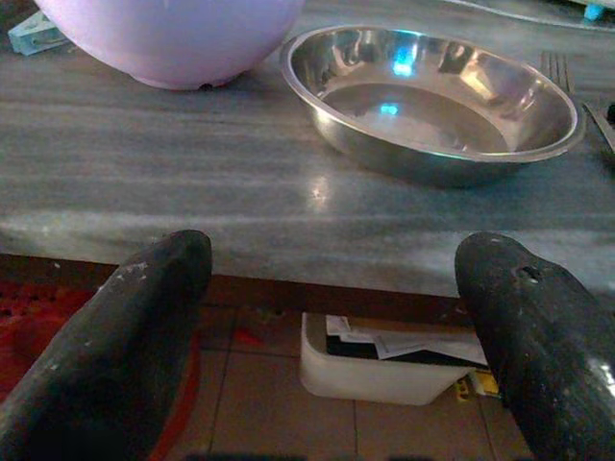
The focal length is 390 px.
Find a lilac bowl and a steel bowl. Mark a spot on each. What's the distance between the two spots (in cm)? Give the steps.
Lilac bowl: at (174, 39), depth ≈ 17.1 cm
Steel bowl: at (432, 96), depth ≈ 24.4 cm
Difference across the image ≈ 13.6 cm
Depth difference = 24.4 - 17.1 = 7.3 cm
Straight-line distance = sqrt(difference across the image^2 + depth difference^2) = sqrt(13.6^2 + 7.3^2) = 15.4 cm
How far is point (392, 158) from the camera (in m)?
0.16
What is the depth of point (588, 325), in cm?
6.2
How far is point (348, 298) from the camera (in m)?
0.14
